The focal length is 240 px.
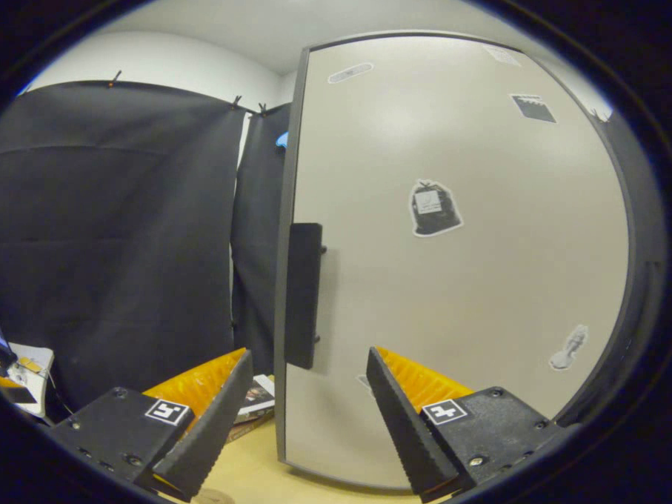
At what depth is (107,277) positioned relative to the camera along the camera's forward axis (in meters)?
0.552

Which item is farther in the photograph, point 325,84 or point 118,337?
point 118,337

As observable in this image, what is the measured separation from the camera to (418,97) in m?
0.192

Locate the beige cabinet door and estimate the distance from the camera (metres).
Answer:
[461, 284], 0.176 metres

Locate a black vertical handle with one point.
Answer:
[303, 295]

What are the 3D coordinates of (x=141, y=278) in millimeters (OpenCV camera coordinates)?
(-684, 100, 635)

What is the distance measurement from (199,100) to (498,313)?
1.370 meters

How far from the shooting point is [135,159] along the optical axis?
25.34 inches

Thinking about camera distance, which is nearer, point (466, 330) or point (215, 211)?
point (466, 330)

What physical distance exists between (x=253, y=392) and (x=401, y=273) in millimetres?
644

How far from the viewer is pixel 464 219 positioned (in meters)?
0.176

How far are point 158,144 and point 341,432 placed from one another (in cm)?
115.7

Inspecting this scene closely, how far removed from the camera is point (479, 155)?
0.167m

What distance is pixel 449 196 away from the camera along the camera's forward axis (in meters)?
0.183

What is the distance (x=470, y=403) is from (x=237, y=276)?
1.109 meters

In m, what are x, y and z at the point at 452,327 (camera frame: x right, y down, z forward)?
(0.100, 0.071, 0.175)

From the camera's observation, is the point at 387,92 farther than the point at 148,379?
No

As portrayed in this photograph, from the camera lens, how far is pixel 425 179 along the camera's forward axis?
0.194 meters

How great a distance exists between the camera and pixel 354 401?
213 mm
